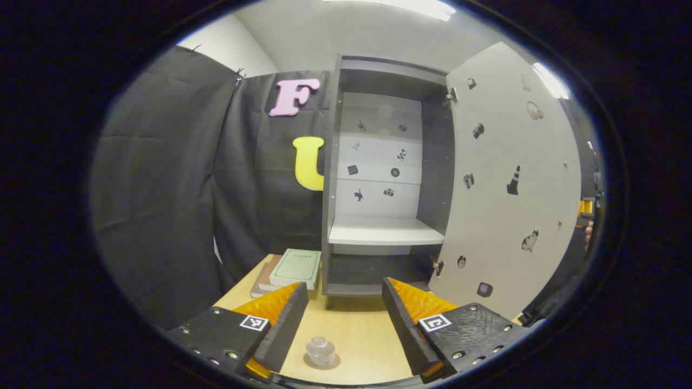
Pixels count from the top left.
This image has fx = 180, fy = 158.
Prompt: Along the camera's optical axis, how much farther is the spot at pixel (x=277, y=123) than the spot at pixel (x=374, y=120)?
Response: Close to 7.1 inches.

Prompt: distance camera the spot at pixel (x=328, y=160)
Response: 16.3 inches or so.

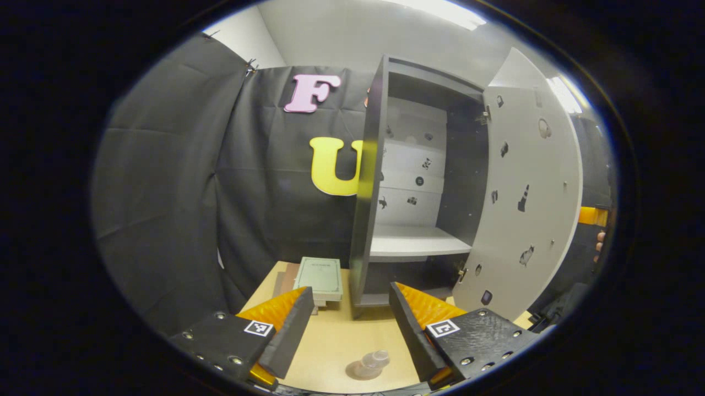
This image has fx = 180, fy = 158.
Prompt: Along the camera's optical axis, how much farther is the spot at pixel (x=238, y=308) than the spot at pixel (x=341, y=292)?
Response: Close to 9.1 inches.

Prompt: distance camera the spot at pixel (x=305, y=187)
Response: 33.4 inches or so.

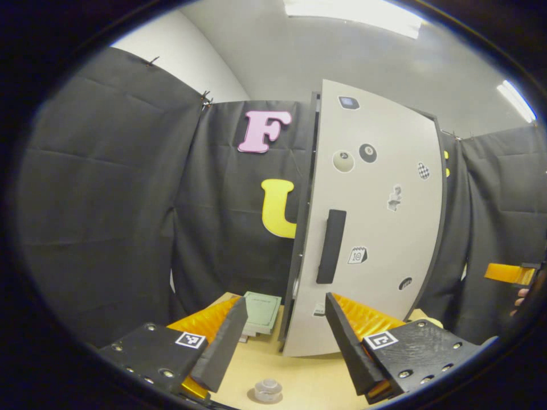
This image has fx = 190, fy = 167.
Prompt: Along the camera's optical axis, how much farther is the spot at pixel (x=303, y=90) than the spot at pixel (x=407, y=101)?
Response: Close to 23.3 inches.

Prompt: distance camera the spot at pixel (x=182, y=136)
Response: 38.0 inches or so.

